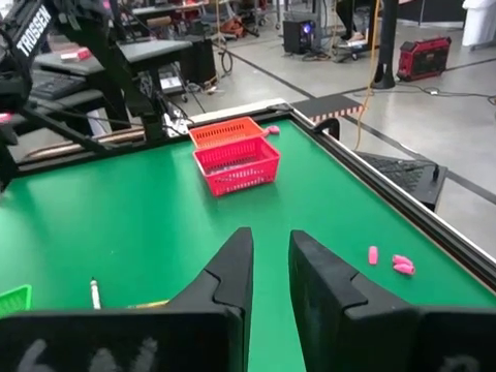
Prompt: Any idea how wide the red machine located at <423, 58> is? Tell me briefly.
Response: 1.6 feet or so.

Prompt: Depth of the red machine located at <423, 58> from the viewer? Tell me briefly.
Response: Roughly 11.1 feet from the viewpoint.

